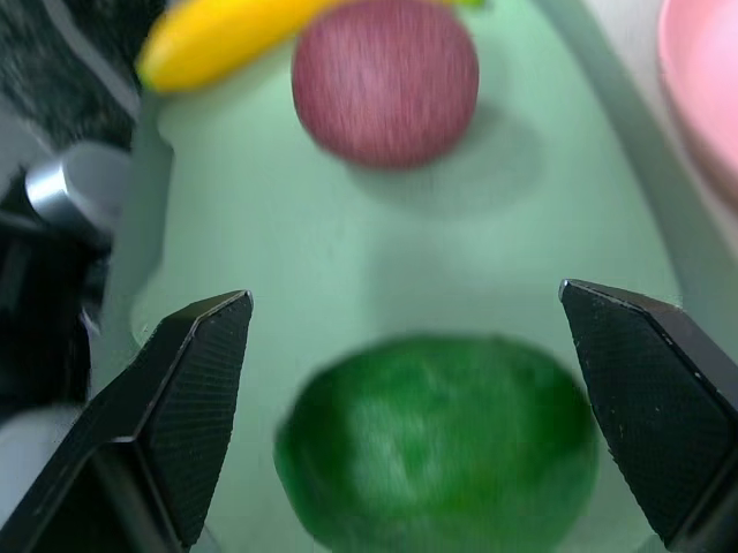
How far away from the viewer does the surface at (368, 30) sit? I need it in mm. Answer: 140 millimetres
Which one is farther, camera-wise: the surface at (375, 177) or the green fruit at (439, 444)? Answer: the surface at (375, 177)
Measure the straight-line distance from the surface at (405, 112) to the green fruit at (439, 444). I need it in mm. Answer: 97 millimetres
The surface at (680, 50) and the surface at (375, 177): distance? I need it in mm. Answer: 128 millimetres
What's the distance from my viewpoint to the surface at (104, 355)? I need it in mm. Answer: 162 millimetres
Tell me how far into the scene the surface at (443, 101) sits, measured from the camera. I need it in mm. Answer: 138 millimetres
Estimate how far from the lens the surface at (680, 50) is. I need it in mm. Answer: 173 millimetres
